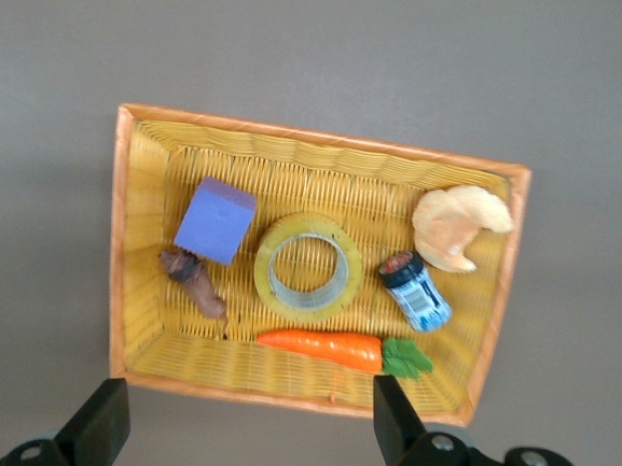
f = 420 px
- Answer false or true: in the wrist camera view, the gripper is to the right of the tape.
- False.
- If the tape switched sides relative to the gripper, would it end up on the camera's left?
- Yes.
